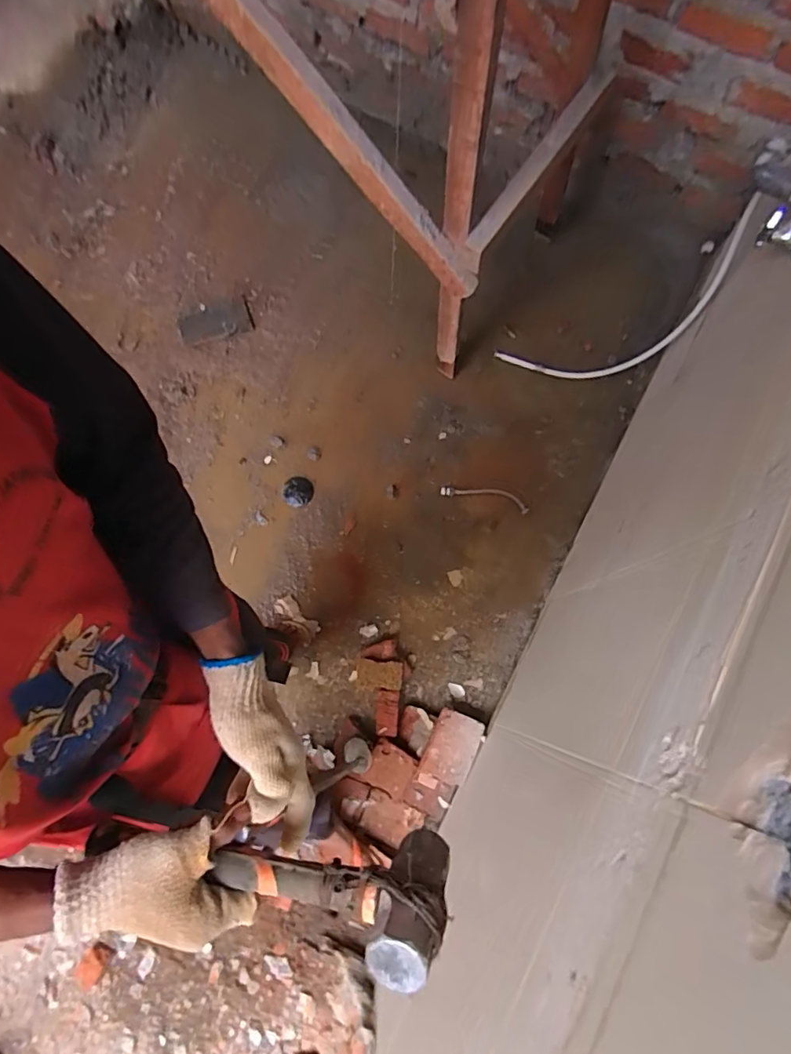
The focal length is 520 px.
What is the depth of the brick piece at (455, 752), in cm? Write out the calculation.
Endpoints: (467, 716), (440, 784)
Physical span ≈ 17.3 cm
Apparent span = sqrt((467 - 440)^2 + (784 - 716)^2) = 73 px
Distance = focal length * physical span / apparent span = 520 * 17.3 / 73 = 123.2 cm
